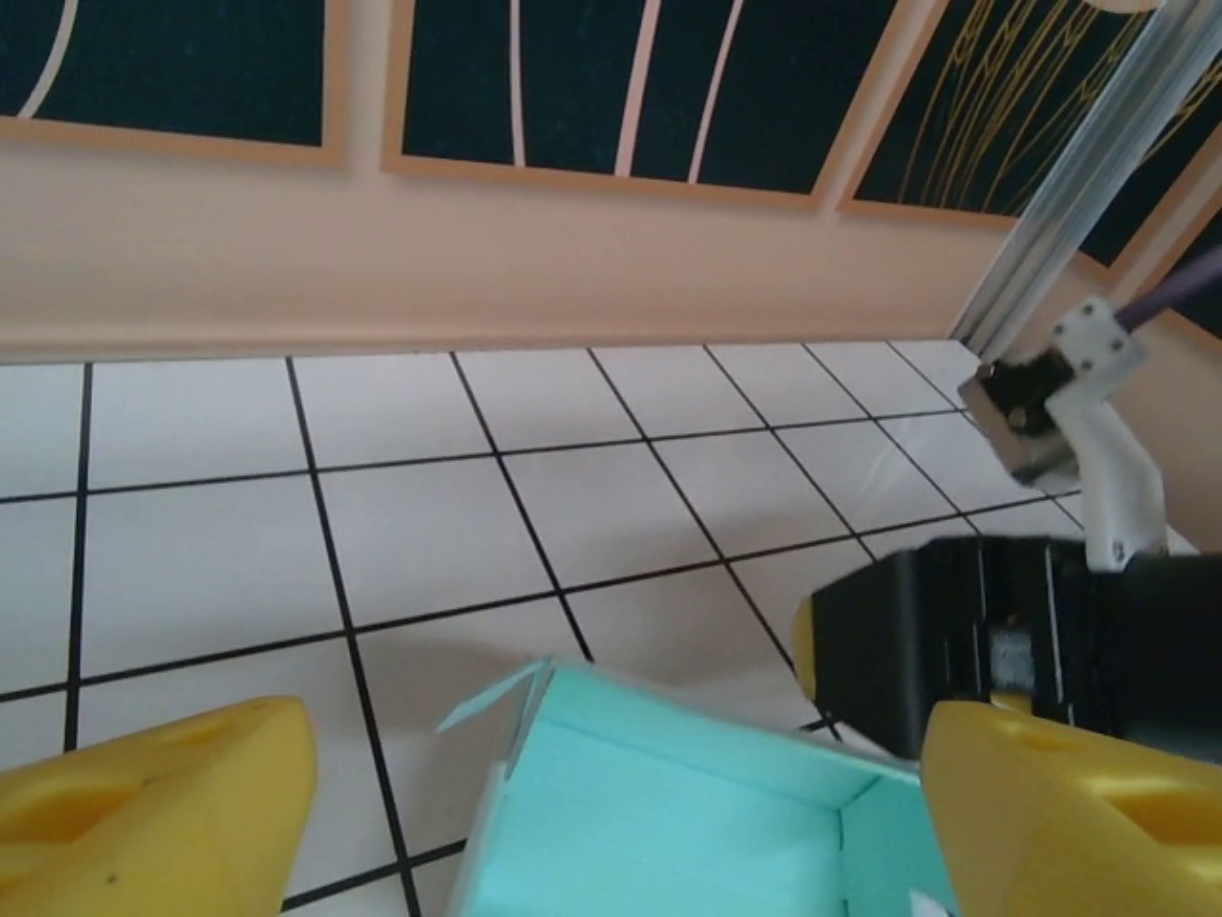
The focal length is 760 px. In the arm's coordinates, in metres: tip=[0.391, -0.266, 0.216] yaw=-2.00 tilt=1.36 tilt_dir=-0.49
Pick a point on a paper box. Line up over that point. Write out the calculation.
Paper box: pixel (667, 822)
Where the gripper would land: below the image
Gap right in the image ≈ 0.079 m
Gap up in the image ≈ 0.090 m
Image right, in the arm's axes = (cos(yaw), sin(yaw)) = (cos(-2.00), sin(-2.00)) = (-0.416, -0.909)
Image up, in the arm's axes = (-sin(yaw), cos(yaw)) = (0.909, -0.416)
Move = gap right × image right + gap up × image up = 0.079 × (-0.416, -0.909) + 0.090 × (0.909, -0.416) = (0.049, -0.109) m
New position = tip + move = (0.391, -0.266) + (0.049, -0.109) = (0.440, -0.375) m
Length of the move = √(0.049² + (-0.109)²) = 0.120 m
Lined up before moving (within 0.02 m)? 0.120 ≥ 0.02, so no
